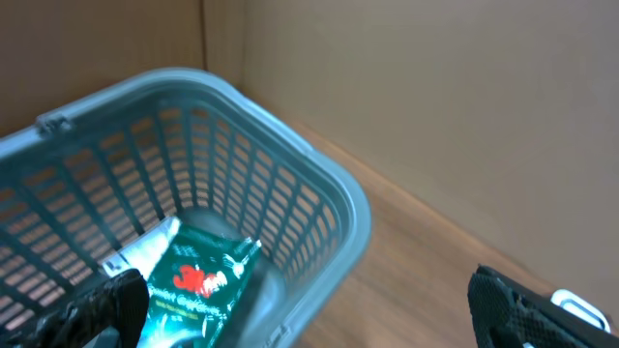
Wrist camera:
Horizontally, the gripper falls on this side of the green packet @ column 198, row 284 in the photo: right
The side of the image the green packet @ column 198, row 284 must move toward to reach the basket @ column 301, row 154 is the right.
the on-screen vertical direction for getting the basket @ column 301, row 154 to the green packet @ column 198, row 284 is down
